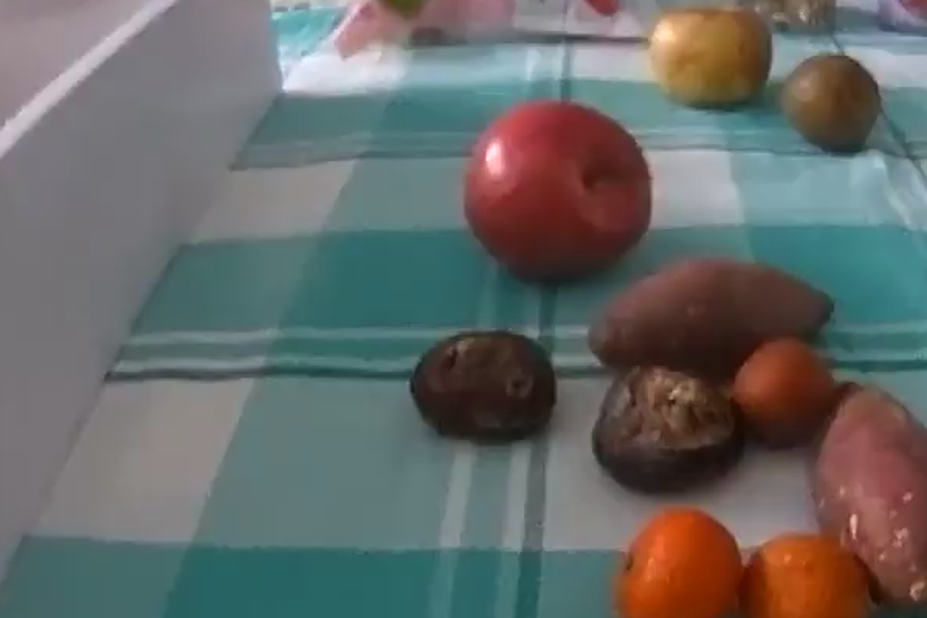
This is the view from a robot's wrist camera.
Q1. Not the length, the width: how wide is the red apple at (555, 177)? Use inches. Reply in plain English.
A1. Width-wise, the red apple at (555, 177) comes in at 2.7 in.

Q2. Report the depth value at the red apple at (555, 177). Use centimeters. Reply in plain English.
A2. In camera coordinates, the red apple at (555, 177) has a depth of 32.5 cm.

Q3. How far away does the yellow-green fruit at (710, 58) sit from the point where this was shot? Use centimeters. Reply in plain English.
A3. The z-distance from the camera to the yellow-green fruit at (710, 58) is 46.2 cm.

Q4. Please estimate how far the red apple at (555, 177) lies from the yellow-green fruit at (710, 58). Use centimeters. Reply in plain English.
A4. Straight-line distance, the red apple at (555, 177) to the yellow-green fruit at (710, 58): 18.9 cm.

